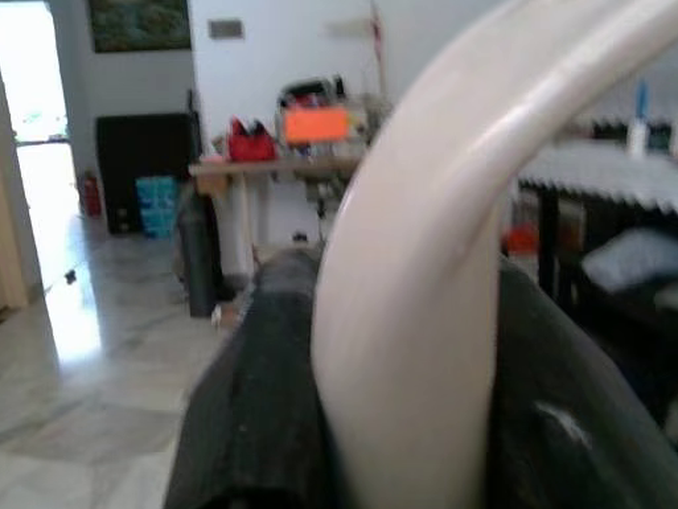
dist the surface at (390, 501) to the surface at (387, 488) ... 0.2cm
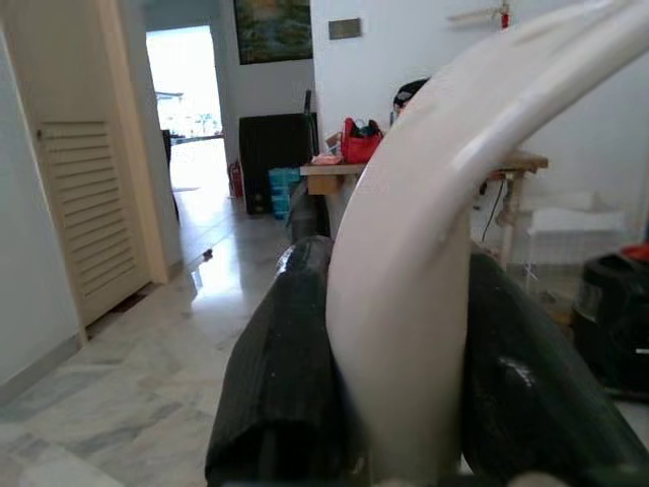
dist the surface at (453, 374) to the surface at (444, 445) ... 1.2cm
